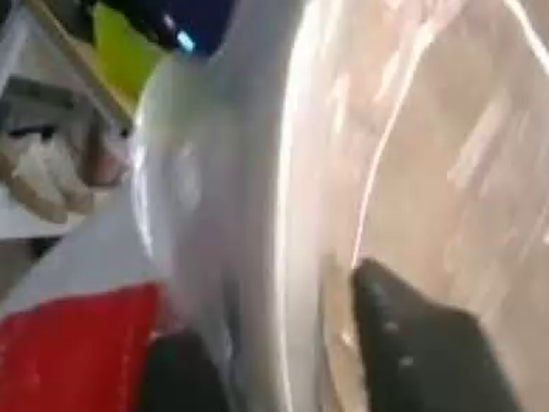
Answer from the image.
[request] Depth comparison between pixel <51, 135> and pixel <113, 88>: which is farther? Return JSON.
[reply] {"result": "pixel <51, 135>"}
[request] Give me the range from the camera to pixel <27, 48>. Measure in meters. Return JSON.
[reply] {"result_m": 1.27}
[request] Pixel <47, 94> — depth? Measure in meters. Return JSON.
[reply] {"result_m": 1.56}
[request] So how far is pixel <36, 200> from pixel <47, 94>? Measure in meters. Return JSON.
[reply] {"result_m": 0.19}
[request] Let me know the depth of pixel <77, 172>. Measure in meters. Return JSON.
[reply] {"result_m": 1.73}
